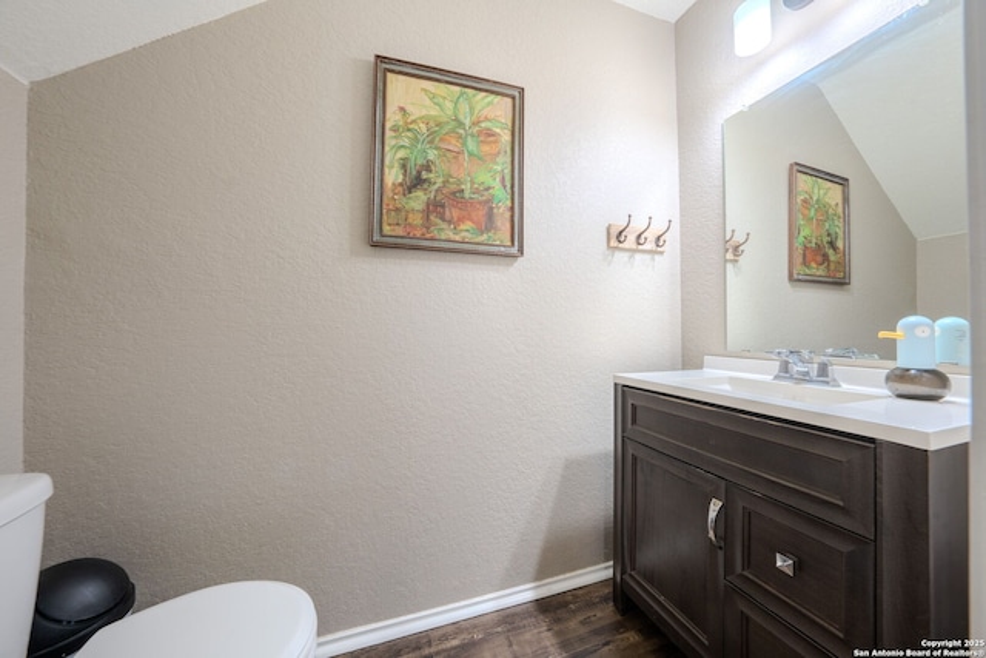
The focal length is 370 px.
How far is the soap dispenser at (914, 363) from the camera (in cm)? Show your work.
Edges: (914, 315), (914, 400)
Physical span ≈ 21.6 cm
Apparent span = 400 - 315 = 85 px
Distance = focal length · physical span / apparent span = 370 · 21.6 / 85 = 94.0 cm
